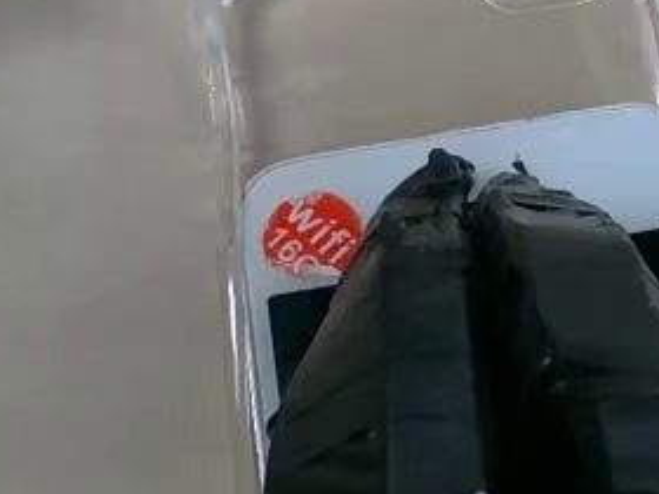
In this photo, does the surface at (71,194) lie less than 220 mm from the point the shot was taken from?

Yes

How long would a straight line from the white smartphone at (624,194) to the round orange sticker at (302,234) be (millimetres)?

The actual distance between the white smartphone at (624,194) and the round orange sticker at (302,234) is close to 36 mm.

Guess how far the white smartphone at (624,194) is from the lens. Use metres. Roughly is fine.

Relative to the camera, the white smartphone at (624,194) sits at a depth of 0.10 m.

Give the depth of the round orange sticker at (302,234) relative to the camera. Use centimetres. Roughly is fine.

The round orange sticker at (302,234) appears at a camera distance of 11 cm.

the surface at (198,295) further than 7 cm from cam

Yes

